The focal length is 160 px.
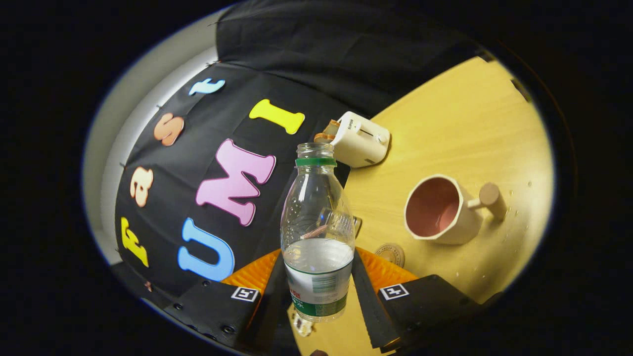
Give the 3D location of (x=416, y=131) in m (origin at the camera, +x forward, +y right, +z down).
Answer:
(0.382, 0.270, -0.172)

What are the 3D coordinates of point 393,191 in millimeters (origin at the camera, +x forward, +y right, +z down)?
(386, 183, 21)

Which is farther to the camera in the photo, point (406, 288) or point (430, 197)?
point (430, 197)

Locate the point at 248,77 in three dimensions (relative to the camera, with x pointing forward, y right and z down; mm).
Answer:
(815, -515, -870)

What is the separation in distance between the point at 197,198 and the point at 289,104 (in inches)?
29.76

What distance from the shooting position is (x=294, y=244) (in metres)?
0.105

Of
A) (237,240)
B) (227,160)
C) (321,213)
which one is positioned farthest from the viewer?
(227,160)

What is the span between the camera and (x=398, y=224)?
0.313m

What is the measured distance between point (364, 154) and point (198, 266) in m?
0.880

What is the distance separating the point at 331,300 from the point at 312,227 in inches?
3.25

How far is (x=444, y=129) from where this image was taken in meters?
0.279

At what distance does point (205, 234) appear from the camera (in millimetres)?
540

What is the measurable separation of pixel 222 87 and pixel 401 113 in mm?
1098

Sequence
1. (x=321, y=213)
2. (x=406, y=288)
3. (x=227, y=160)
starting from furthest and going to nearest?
(x=227, y=160)
(x=321, y=213)
(x=406, y=288)

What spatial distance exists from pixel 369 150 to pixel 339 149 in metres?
0.086

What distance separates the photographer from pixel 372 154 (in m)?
0.444

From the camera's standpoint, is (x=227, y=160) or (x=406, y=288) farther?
(x=227, y=160)

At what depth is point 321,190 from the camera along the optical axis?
109 millimetres

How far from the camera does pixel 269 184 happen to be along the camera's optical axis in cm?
67.7

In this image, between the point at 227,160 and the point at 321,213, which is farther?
the point at 227,160

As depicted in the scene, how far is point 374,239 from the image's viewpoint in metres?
0.353

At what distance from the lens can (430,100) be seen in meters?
0.348

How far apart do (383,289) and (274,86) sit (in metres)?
1.169
